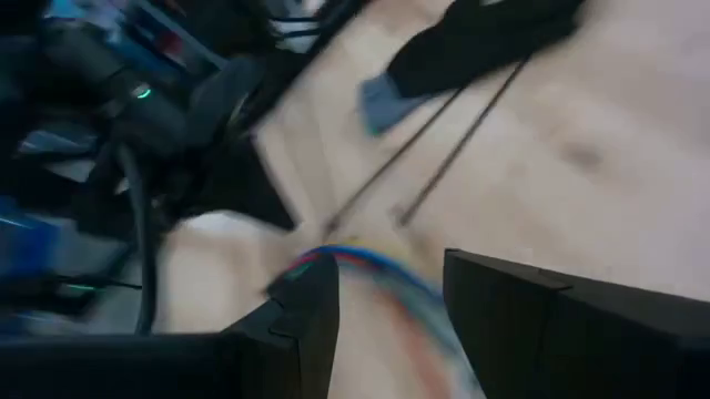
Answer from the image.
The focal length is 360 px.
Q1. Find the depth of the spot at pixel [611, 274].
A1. 21.0 centimeters

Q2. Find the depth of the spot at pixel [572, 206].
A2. 23.9 centimeters

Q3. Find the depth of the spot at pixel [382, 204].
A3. 34.5 centimeters

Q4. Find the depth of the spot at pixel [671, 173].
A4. 21.2 centimeters

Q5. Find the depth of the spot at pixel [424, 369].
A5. 25.5 centimeters

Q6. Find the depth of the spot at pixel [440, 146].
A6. 32.9 centimeters

